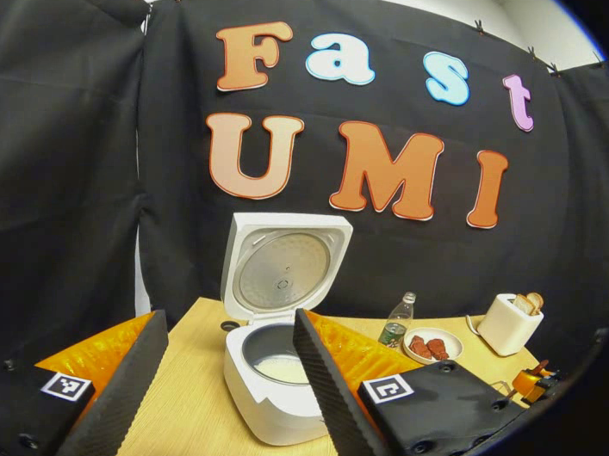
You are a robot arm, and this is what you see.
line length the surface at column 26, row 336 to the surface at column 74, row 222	42 centimetres.
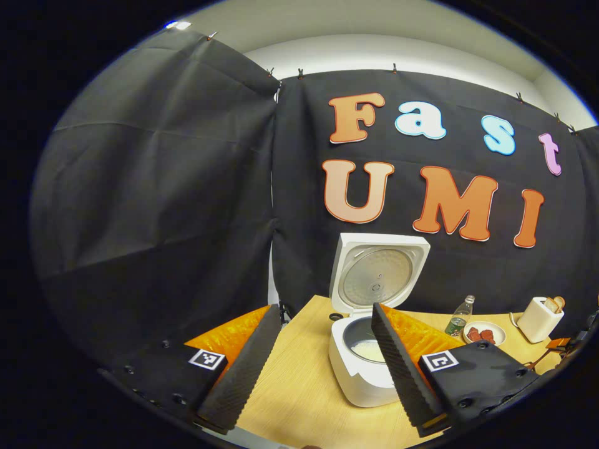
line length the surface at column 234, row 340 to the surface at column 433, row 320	84 centimetres.
